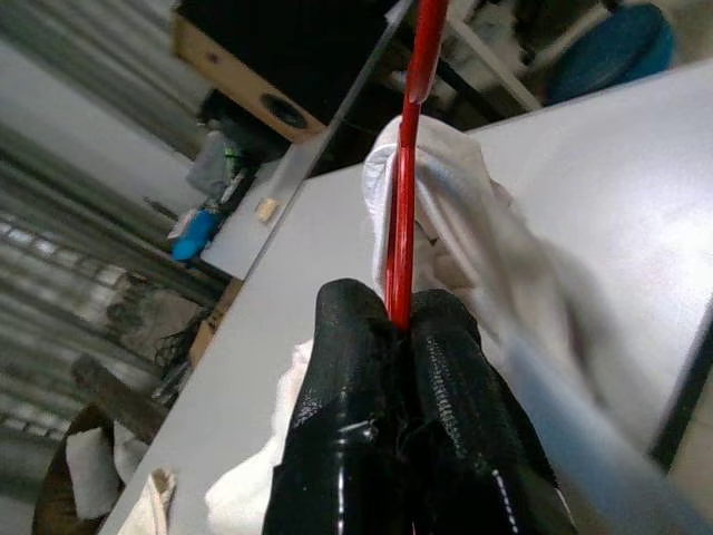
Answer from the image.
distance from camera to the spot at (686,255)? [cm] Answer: 19.3 cm
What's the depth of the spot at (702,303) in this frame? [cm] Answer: 17.8 cm
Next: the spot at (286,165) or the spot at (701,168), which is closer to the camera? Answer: The spot at (701,168)
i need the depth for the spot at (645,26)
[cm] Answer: 90.4 cm
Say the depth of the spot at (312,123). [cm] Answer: 92.6 cm
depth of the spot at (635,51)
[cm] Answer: 90.1 cm
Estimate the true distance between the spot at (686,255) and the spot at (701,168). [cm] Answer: 4.9 cm
